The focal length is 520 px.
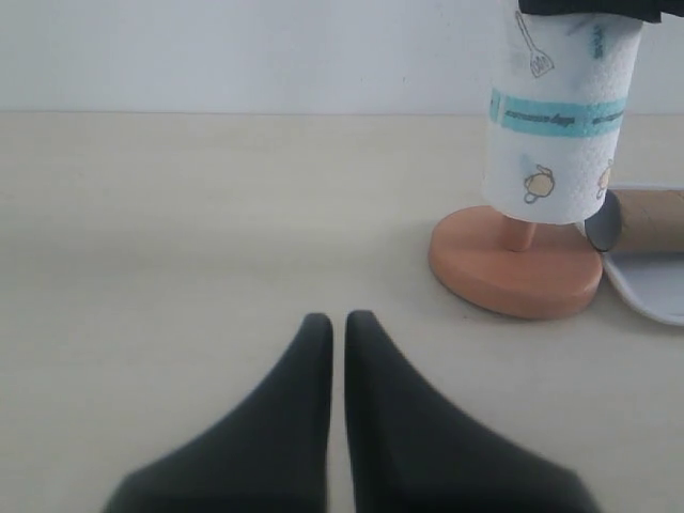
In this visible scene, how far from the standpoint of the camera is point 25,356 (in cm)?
34.0

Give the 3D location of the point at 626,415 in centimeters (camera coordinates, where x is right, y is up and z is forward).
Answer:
(17.0, -10.8, 31.6)

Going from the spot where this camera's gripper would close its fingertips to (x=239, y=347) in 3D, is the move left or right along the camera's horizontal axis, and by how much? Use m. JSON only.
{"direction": "left", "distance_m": 0.068}

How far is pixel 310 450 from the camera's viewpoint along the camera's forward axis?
63mm

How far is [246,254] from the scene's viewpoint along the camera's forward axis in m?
0.433

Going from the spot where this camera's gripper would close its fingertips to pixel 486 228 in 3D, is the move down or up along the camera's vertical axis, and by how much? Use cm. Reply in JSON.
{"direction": "up", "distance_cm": 3.6}

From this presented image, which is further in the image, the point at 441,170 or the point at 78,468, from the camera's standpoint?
the point at 441,170

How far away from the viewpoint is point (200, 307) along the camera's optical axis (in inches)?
14.98

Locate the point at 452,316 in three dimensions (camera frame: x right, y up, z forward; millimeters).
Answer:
(81, -61, 380)

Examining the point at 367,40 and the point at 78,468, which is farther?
the point at 367,40

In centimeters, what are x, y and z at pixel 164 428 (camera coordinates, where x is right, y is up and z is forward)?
(-9.9, -11.0, 30.0)

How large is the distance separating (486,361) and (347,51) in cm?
43.0

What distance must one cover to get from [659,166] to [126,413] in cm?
58.1

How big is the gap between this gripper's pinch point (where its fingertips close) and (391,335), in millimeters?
249

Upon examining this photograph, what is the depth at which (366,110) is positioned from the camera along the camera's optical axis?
2.248ft

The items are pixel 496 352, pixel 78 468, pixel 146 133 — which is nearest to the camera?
pixel 78 468

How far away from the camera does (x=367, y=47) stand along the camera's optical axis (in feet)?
2.088

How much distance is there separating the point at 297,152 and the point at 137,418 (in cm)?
35.6

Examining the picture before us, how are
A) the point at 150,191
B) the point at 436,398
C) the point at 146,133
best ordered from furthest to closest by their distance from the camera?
the point at 146,133
the point at 150,191
the point at 436,398

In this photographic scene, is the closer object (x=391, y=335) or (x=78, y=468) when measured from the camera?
(x=78, y=468)

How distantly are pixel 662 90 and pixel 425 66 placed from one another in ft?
1.040

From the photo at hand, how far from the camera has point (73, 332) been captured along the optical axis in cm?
35.8

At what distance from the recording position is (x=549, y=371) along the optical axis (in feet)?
1.120

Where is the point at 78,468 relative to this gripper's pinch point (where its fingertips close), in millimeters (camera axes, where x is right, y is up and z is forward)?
(-139, -92, 159)

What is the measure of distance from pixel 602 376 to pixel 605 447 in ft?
0.176

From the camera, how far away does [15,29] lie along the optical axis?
597 millimetres

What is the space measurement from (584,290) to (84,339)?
1.144ft
